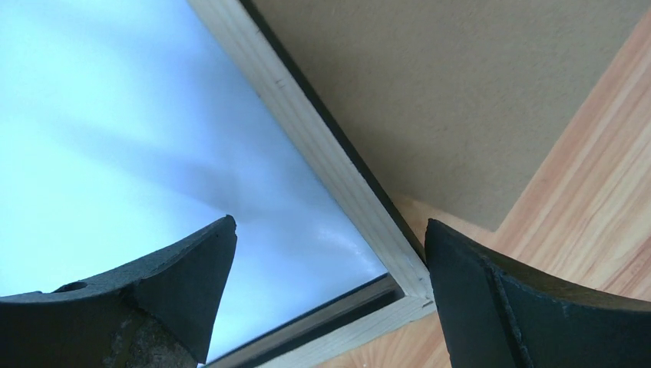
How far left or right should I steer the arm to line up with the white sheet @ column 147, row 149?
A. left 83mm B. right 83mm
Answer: A
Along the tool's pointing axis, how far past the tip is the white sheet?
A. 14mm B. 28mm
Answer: B
